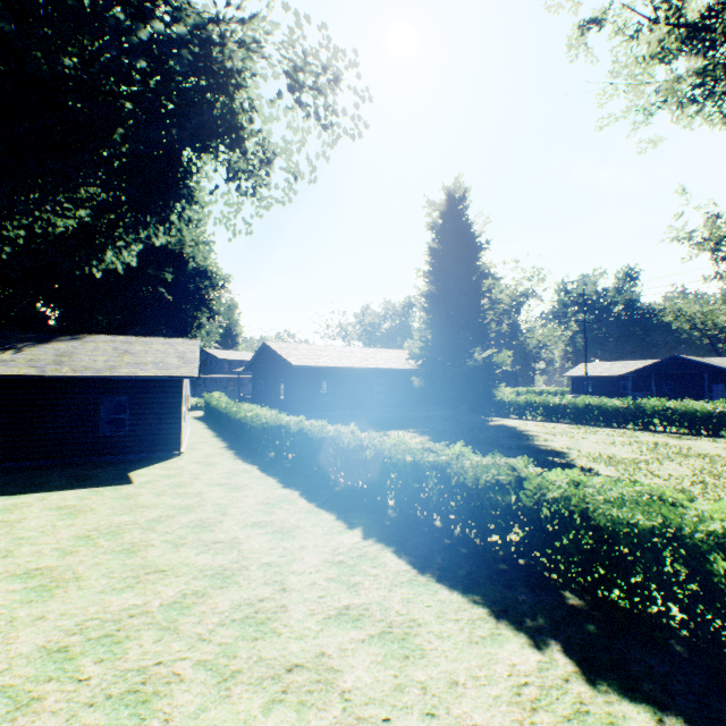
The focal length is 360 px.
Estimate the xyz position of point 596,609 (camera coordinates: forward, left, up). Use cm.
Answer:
(532, -341, -361)

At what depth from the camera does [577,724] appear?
3531 millimetres

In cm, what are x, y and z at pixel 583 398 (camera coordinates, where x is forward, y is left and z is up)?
(2914, -1771, -287)

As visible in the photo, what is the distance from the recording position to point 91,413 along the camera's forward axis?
15.2 metres

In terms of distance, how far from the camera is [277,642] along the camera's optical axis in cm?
464

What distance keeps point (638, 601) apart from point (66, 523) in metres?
11.2

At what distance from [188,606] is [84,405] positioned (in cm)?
1335

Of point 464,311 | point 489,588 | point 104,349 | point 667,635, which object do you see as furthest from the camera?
point 464,311

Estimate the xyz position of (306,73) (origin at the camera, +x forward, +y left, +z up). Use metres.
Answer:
(12.58, 1.95, 10.04)

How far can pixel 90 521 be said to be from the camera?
28.5ft

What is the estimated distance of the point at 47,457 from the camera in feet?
47.6

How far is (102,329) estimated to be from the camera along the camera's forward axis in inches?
1244

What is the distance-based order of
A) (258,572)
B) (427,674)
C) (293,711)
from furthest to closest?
(258,572), (427,674), (293,711)

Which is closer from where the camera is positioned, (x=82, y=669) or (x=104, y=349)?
(x=82, y=669)

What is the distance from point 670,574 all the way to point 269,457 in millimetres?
14132

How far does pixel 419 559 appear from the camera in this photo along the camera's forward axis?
681 centimetres

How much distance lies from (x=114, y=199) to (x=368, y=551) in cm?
1268

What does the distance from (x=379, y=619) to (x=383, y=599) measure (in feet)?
1.59

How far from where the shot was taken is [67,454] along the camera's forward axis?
48.5 feet

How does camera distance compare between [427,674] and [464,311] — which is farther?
[464,311]

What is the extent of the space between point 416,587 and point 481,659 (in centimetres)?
164

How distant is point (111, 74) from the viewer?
1098 cm

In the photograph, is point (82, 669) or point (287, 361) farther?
point (287, 361)
